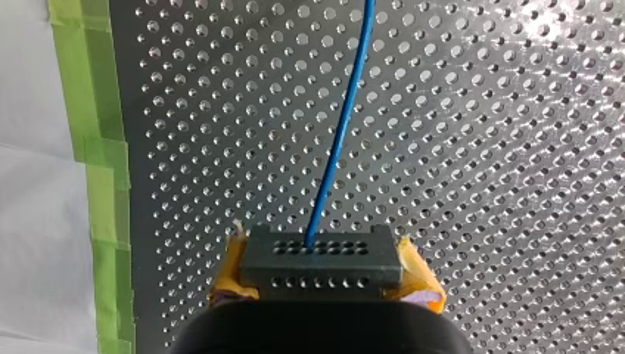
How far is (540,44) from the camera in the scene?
0.337 metres

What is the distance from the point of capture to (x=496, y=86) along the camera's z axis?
0.352 metres

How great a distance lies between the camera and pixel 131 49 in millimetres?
364

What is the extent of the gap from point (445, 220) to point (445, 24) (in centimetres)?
16.8

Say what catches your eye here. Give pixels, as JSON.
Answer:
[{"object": "dark connector", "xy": [320, 258]}]

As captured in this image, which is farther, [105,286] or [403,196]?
[105,286]

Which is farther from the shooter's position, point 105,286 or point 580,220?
point 105,286

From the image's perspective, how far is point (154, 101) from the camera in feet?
1.249

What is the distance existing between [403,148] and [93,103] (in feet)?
0.884

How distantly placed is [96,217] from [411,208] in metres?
0.302

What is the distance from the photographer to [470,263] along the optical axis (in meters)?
0.418

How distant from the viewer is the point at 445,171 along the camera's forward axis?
1.260ft

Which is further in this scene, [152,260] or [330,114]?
[152,260]

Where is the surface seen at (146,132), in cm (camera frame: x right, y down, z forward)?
(-14.8, -5.1, 39.2)

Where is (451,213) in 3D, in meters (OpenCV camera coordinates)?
(0.124, 0.021, 0.399)

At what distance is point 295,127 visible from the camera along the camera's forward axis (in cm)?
37.9

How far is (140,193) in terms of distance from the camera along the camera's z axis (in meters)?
0.418

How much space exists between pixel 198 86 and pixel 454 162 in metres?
0.226
